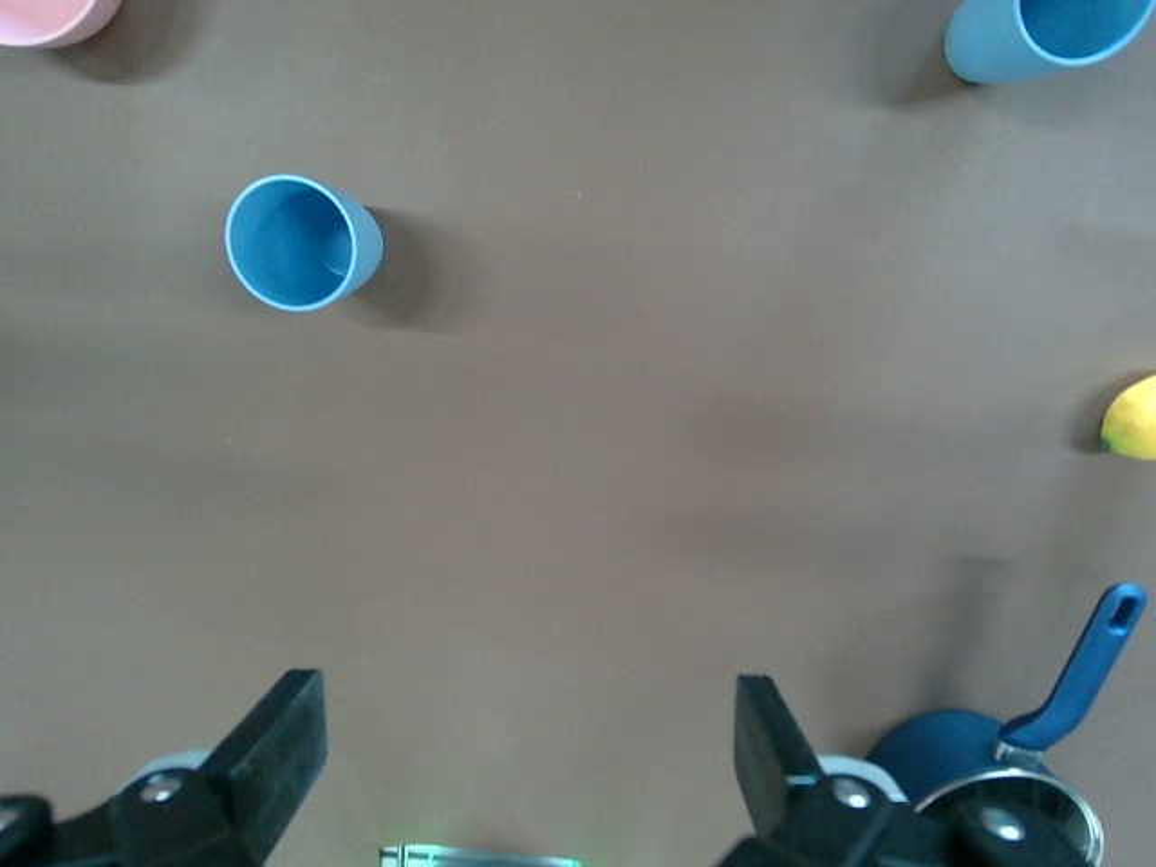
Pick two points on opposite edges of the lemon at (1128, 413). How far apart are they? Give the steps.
Actual size ≈ 5.1 cm
Edge pixels: (1128, 389), (1128, 456)
Size in the image = 456 - 389 = 67 px
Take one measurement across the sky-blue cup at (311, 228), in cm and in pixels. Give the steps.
Actual size ≈ 8.4 cm
Edge pixels: (249, 291), (346, 194)
Size in the image = sqrt((346 - 249)^2 + (291 - 194)^2) = 137 px
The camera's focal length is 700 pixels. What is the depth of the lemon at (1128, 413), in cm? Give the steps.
Distance from the camera = focal length * actual size / size in the image = 700 * 5.1 / 67 = 53.3 cm
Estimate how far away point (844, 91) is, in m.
0.488
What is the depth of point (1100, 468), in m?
0.564
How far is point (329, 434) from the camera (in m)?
0.557
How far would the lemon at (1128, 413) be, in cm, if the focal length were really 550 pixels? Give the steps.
Distance from the camera = focal length * actual size / size in the image = 550 * 5.1 / 67 = 41.9 cm
